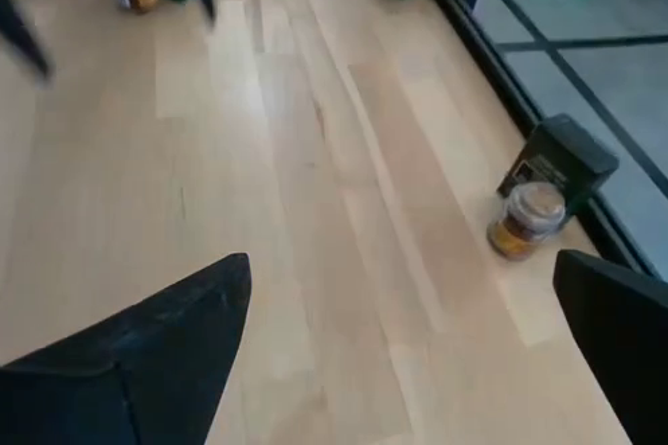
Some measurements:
Query: how long the jar at <528, 222> is?
Options: 3.9 cm | 6.3 cm | 10.3 cm
Result: 6.3 cm
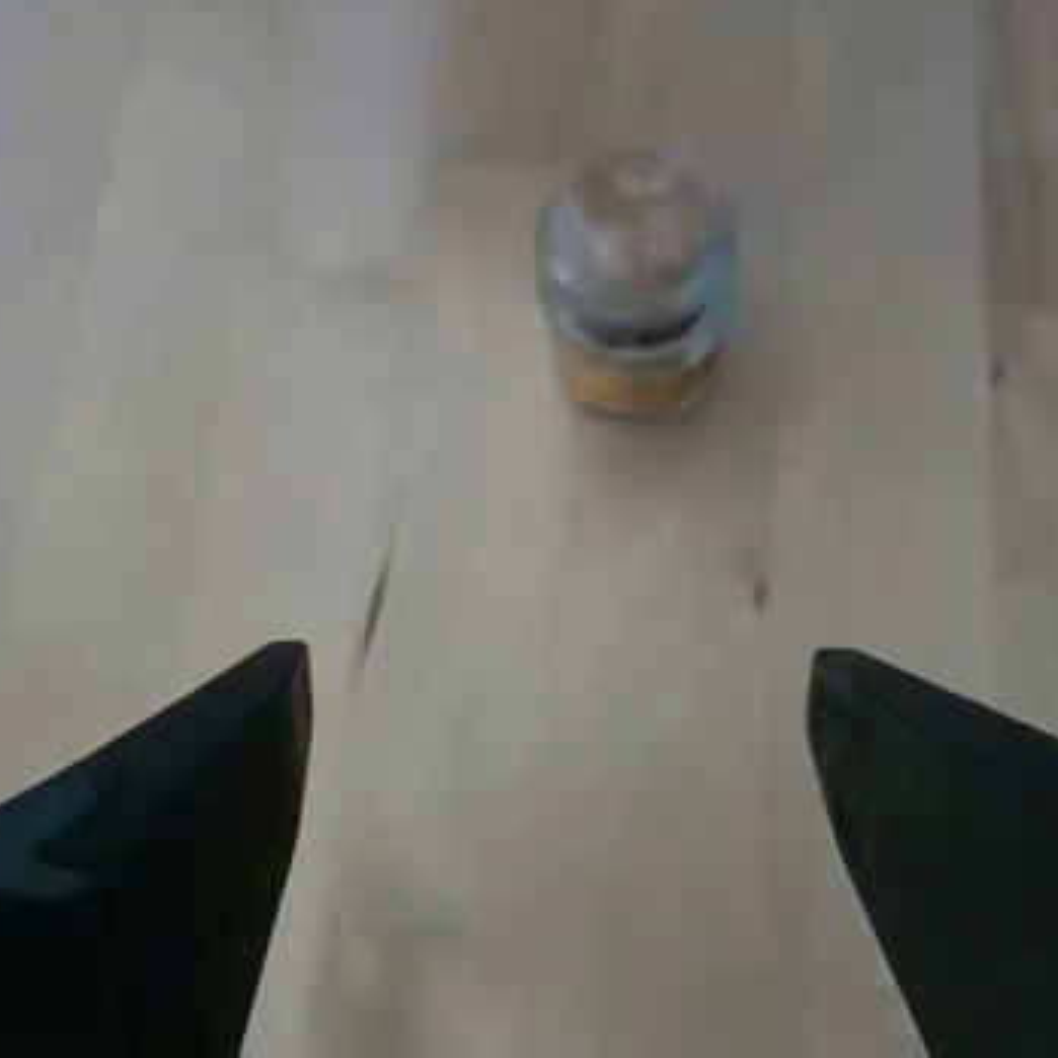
Query: how long the small tan-topped jar is?
Options: 4.1 cm | 5.7 cm
Result: 5.7 cm
